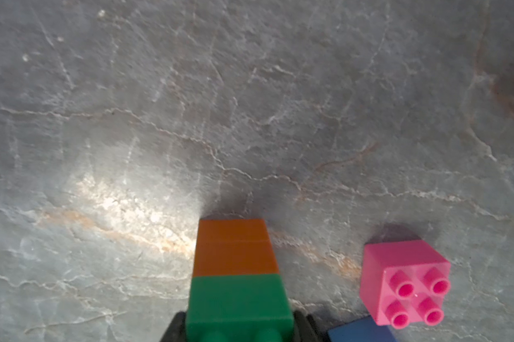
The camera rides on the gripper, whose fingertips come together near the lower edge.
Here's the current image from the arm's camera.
Input: Wrist camera view: which way, up or down, to aim the gripper at the green brick at [239, 300]? Tell me briefly.
Output: Nudge it up.
